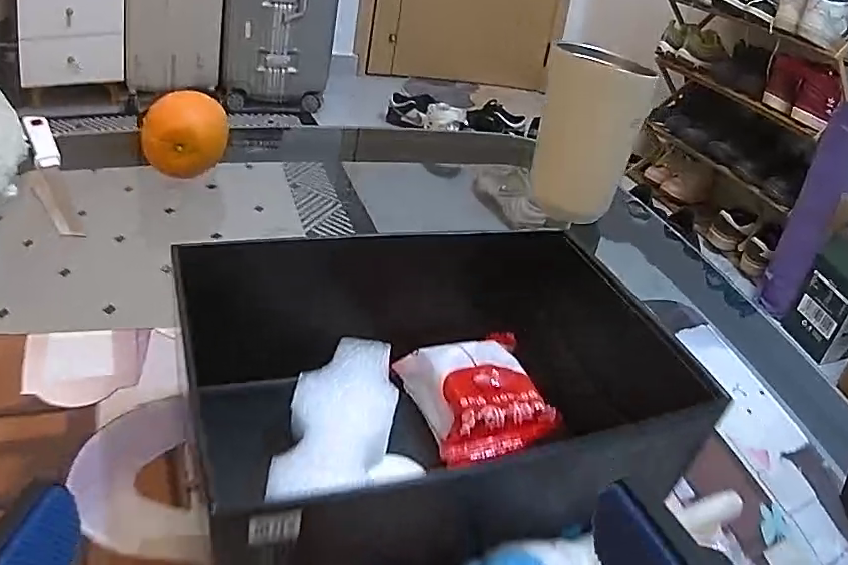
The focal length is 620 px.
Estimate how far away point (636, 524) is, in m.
0.09
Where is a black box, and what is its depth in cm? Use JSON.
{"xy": [267, 313], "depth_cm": 24.6}
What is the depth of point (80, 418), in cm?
24.1
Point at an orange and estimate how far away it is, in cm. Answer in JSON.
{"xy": [182, 132], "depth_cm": 40.3}
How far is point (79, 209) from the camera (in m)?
0.39
